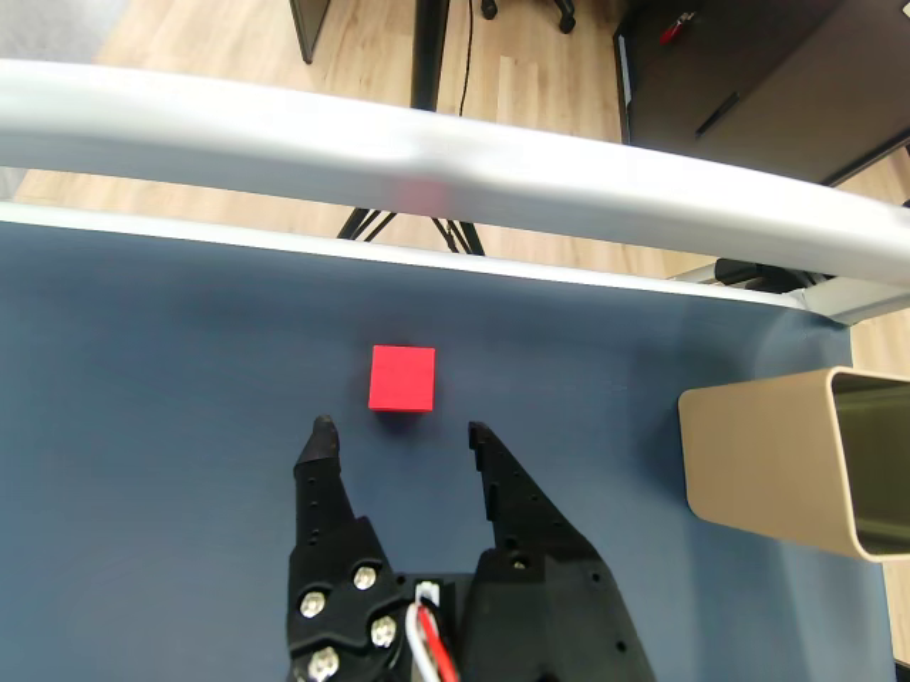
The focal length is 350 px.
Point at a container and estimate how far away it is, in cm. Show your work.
Location: (798, 462)
Opposite edges: (794, 375), (794, 540)
Span in the image = 540 − 375 = 165 px
Real span ≈ 7.1 cm
Distance from the camera = focal length × real span ÷ span in the image = 350 × 7.1 ÷ 165 = 15.1 cm
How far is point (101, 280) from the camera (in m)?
0.20
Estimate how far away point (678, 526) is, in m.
0.21
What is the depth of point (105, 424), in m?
0.18
